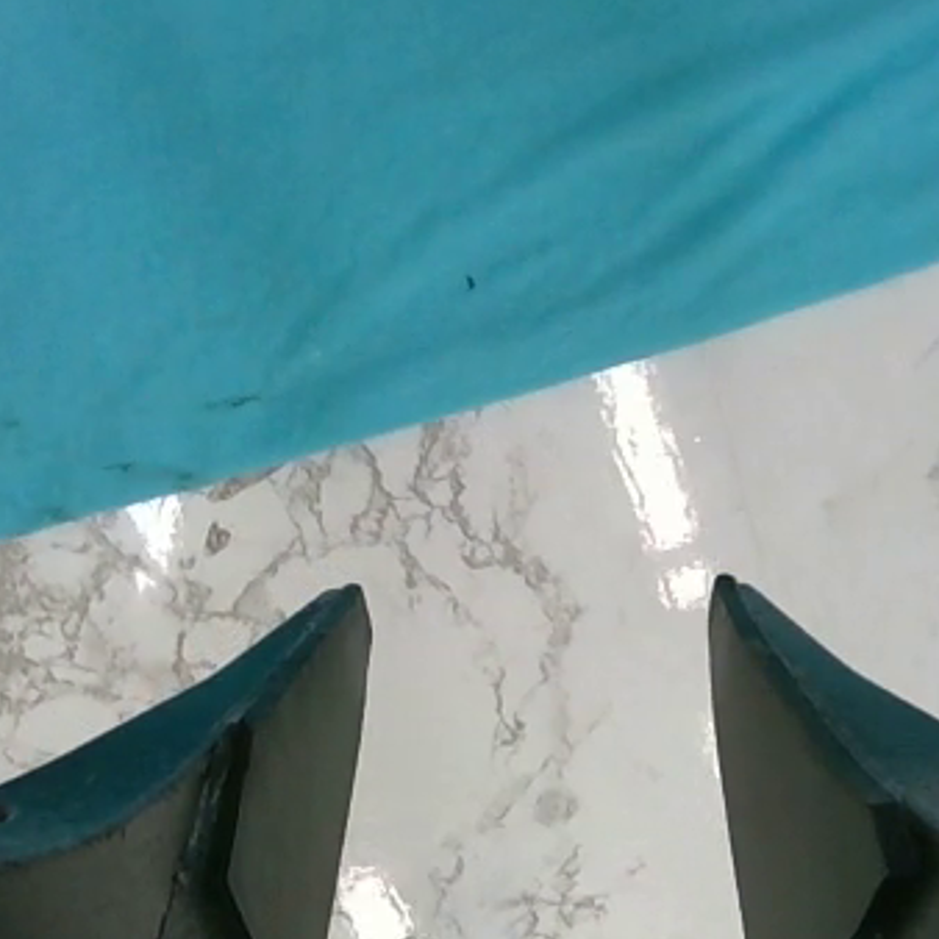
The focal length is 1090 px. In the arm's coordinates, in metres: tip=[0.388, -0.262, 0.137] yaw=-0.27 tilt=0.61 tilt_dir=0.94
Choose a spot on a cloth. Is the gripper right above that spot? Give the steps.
Cloth: pixel (112, 154)
Where the gripper would land: (415, 400)
Offset right in the image ≈ -0.062 m
Offset up in the image ≈ 0.058 m
Image right, in the arm's axes = (cos(yaw), sin(yaw)) = (cos(-0.27), sin(-0.27)) = (0.964, -0.267)
Image up, in the arm's axes = (-sin(yaw), cos(yaw)) = (0.267, 0.964)
Move = offset right * image right + offset up * image up = -0.062 * (0.964, -0.267) + 0.058 * (0.267, 0.964) = (-0.044, 0.072) m
Goal = tip + move = (0.388, -0.262) + (-0.044, 0.072) = (0.344, -0.190) m
Length of the move = sqrt((-0.044)^2 + 0.072^2) = 0.084 m
Lined up (within 0.02 m)? 0.084 >= 0.02, so no
